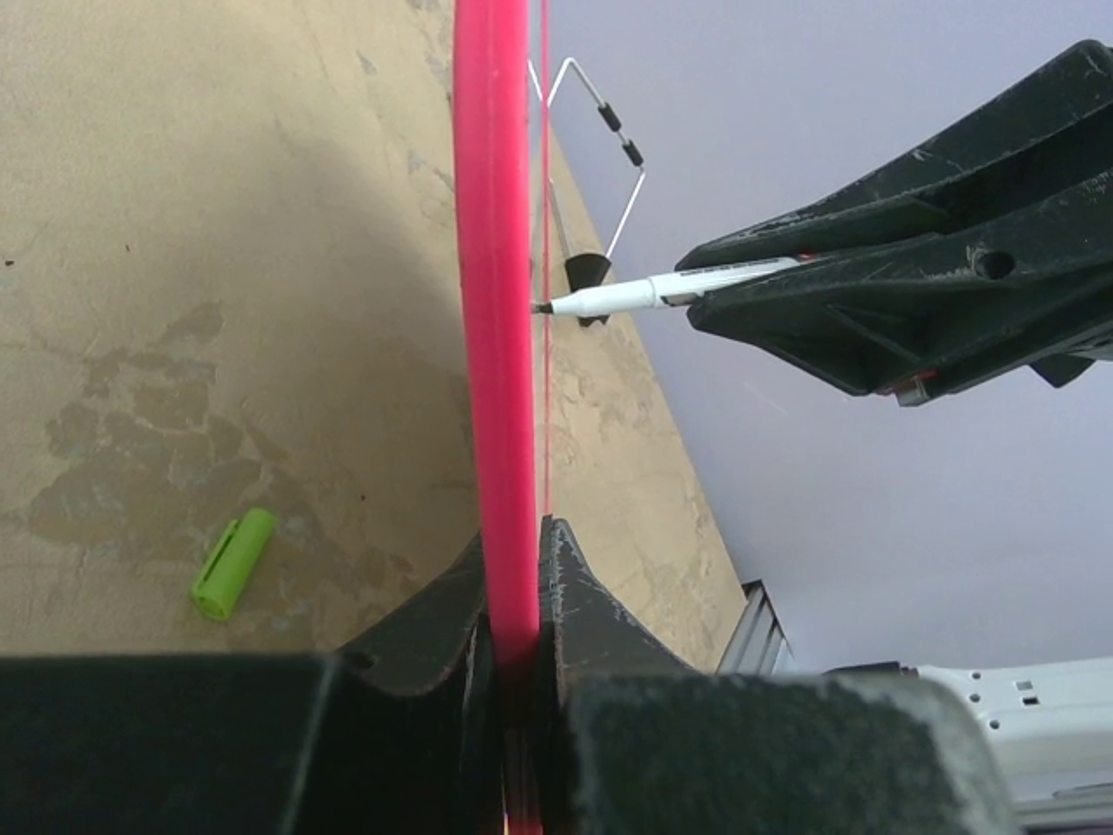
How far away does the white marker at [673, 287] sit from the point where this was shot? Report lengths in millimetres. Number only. 192
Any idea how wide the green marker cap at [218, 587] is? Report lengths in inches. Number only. 0.6
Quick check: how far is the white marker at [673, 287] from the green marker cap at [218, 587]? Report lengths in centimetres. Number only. 17.8
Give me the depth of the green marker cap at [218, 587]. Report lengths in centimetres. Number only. 22.6
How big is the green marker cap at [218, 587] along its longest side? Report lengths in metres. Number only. 0.041
